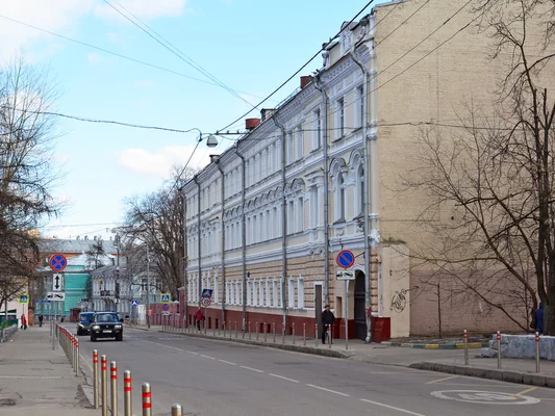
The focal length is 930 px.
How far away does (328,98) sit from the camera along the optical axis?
3890cm

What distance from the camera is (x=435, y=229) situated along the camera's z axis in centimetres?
3411

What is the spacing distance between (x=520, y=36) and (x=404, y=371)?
1827 cm

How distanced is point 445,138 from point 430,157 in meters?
1.02

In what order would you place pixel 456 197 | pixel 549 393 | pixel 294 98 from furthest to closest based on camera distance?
1. pixel 294 98
2. pixel 456 197
3. pixel 549 393

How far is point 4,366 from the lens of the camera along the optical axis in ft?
79.2

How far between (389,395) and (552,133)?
15.5m

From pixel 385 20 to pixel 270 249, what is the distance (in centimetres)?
1875

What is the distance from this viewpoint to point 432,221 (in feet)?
112

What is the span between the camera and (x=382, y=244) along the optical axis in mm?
33333

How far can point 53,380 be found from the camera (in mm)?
19888

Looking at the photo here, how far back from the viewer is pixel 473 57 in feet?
114

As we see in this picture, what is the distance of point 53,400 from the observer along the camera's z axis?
51.2ft

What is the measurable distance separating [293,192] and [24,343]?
14.2 metres

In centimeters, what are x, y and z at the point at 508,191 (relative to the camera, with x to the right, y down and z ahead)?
(845, -59, 3404)

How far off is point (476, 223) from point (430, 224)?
1.65m

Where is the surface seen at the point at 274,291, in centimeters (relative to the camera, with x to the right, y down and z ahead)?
(-16, 435, 4834)

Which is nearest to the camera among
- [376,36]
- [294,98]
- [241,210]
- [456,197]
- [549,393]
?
[549,393]

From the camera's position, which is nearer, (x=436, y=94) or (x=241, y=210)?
(x=436, y=94)

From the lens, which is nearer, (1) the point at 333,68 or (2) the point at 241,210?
(1) the point at 333,68

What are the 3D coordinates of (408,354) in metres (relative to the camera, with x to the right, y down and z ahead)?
(3.88, 4.32, 27.54)

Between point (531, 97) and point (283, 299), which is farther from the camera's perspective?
point (283, 299)

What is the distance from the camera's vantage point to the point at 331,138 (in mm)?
38525
